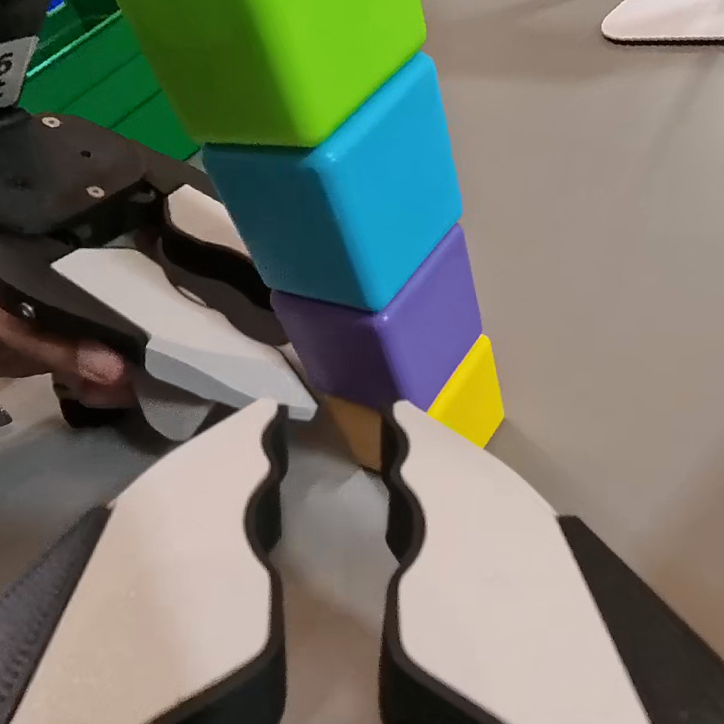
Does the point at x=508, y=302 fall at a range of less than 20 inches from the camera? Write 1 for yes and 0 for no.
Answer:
1
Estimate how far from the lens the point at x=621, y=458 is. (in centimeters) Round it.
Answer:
about 20 centimeters
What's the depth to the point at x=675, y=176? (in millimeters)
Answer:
about 295 millimeters
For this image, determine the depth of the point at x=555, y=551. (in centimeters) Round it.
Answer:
about 9 centimeters
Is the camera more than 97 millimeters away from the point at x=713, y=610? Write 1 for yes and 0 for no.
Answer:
1
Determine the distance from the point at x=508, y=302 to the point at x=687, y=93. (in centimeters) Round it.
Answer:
about 17 centimeters
